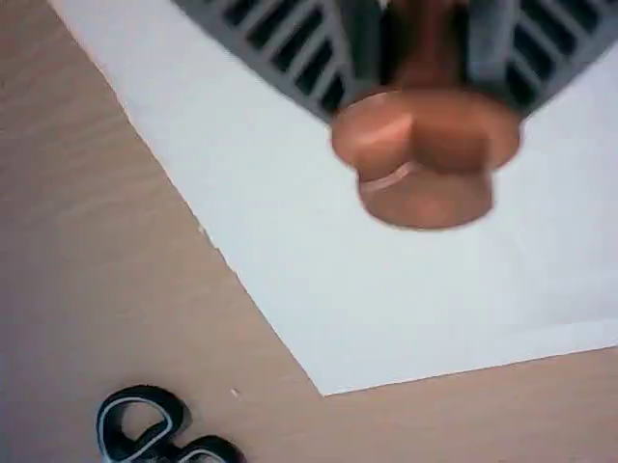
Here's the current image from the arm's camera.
- Estimate how far from the lens point x=271, y=432 is.
- 25.1 cm
- Point x=223, y=347 is how far from the camera?
- 25.5 cm
- How far into the scene is point x=111, y=293, counting from the camera?
- 25.2 cm
- Looking at this photo, what's the depth of point x=403, y=424?
- 25.2 cm
